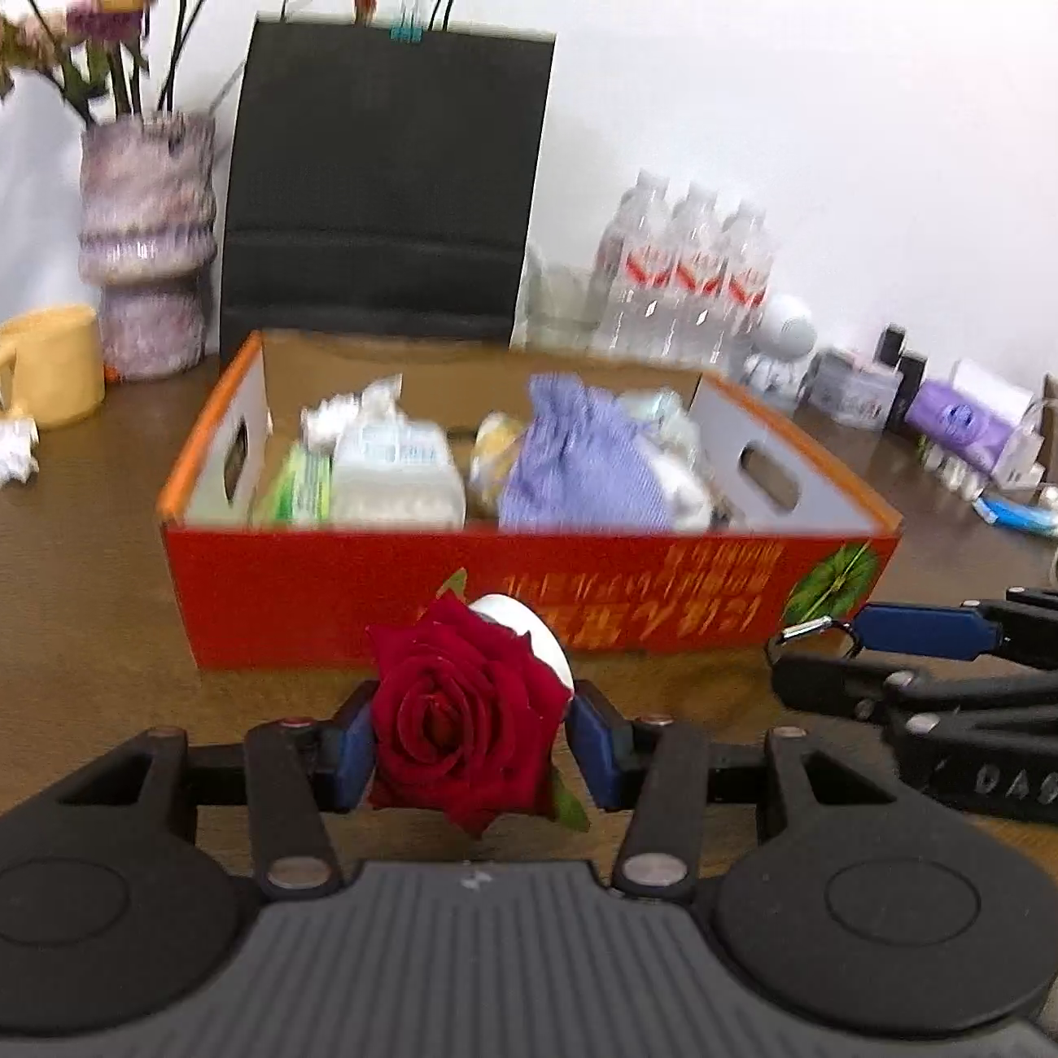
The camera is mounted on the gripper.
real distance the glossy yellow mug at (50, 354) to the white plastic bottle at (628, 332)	22 inches
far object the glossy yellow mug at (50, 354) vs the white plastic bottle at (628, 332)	the white plastic bottle
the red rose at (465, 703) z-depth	5 inches
